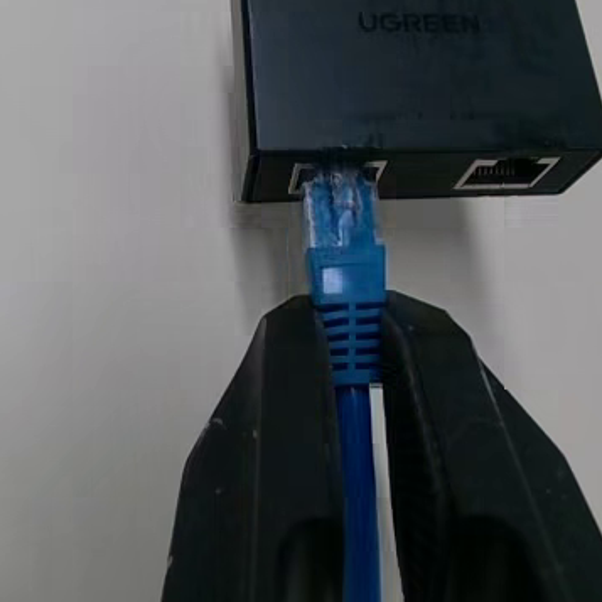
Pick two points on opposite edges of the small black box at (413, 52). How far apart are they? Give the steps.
Actual size ≈ 5.8 cm
Opposite edges: (236, 57), (587, 49)
Apparent size = sqrt((587 - 236)^2 + (57 - 49)^2) = 351 px
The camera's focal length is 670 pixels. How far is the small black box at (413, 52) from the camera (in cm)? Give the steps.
Depth = focal length * actual size / apparent size = 670 * 5.8 / 351 = 11.1 cm
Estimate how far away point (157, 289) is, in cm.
12.8
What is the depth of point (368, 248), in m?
0.099
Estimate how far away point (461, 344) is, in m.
0.078
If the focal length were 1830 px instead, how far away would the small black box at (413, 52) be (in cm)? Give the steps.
Depth = focal length * actual size / apparent size = 1830 * 5.8 / 351 = 30.2 cm
